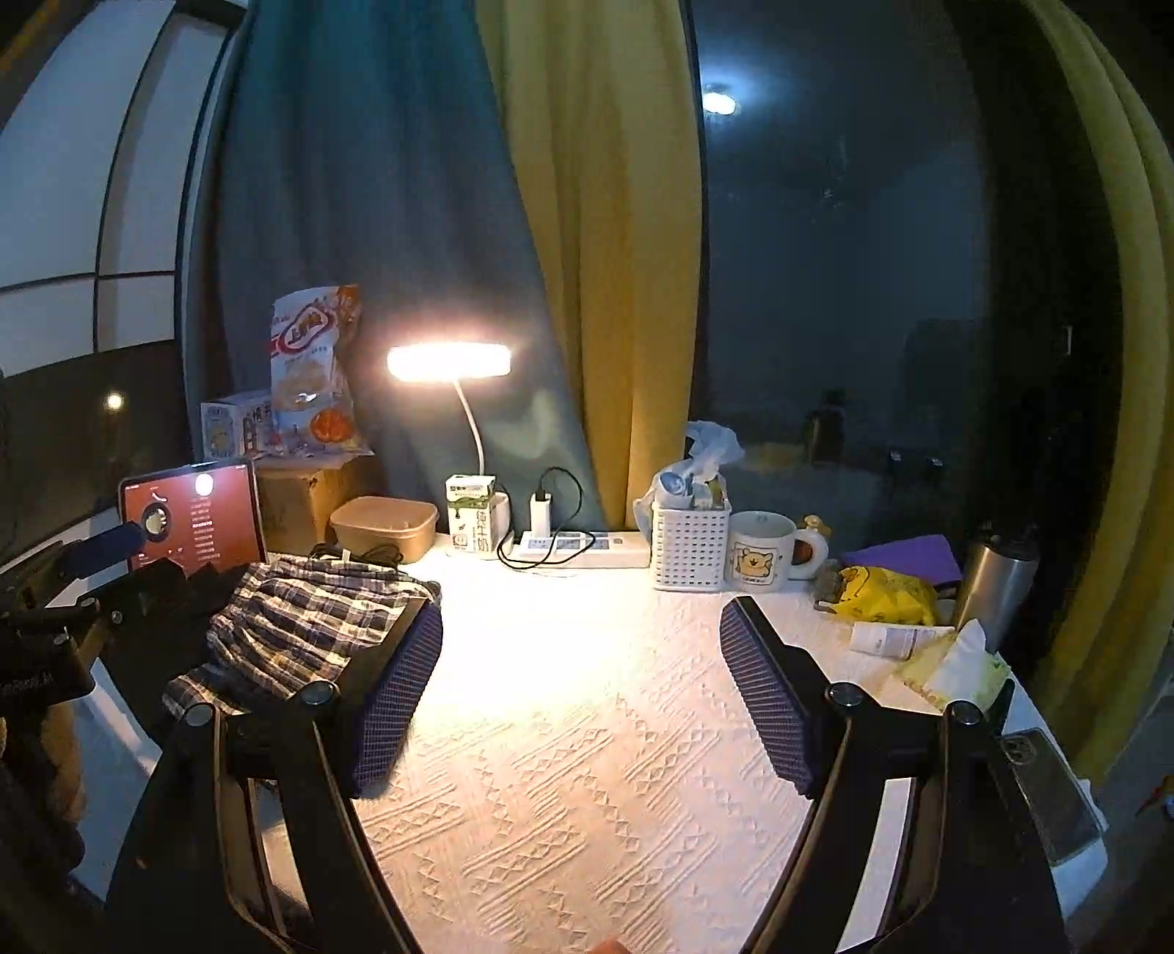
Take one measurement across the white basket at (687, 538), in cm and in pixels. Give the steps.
True size ≈ 9.3 cm
Edges: (651, 543), (725, 545)
Size in the image = √((725 - 651)² + (545 - 543)²) = 74 px
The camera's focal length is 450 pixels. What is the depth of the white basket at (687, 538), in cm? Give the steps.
Distance from the camera = focal length · true size / size in the image = 450 · 9.3 / 74 = 56.6 cm
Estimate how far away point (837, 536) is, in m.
0.778
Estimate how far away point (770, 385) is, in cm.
73.0
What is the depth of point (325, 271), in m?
0.603
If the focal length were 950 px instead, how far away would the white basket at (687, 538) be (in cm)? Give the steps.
Distance from the camera = focal length · true size / size in the image = 950 · 9.3 / 74 = 119.4 cm
